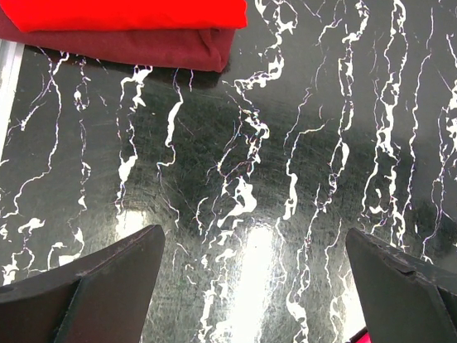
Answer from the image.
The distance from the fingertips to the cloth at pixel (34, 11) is 0.27 m.
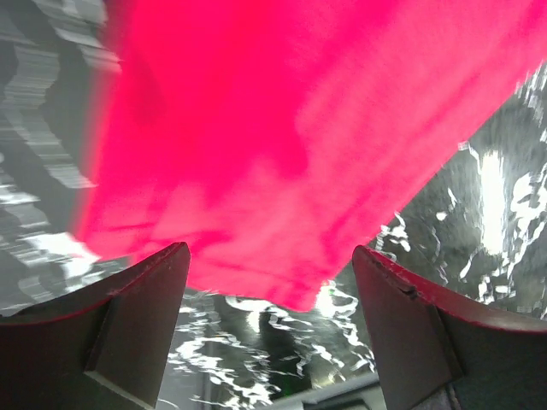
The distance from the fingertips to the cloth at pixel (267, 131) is 0.07 m.
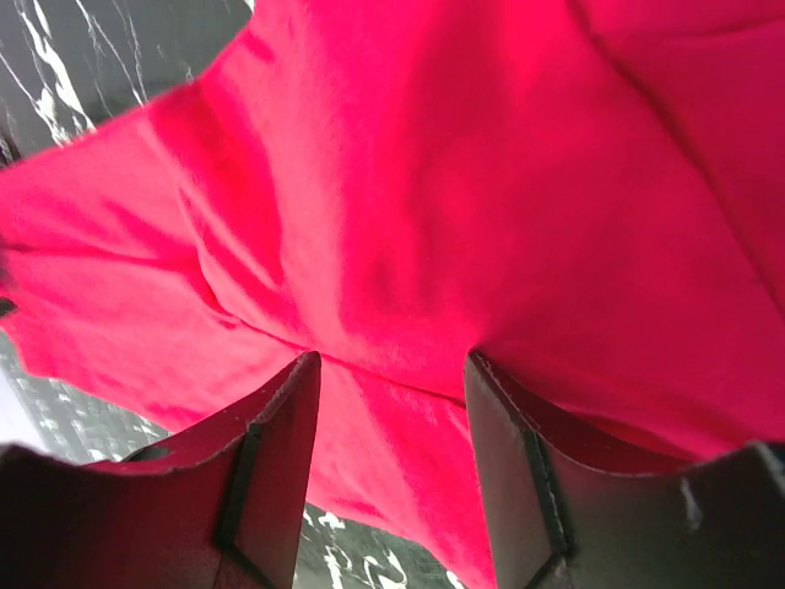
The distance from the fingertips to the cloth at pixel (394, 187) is 0.05 m.
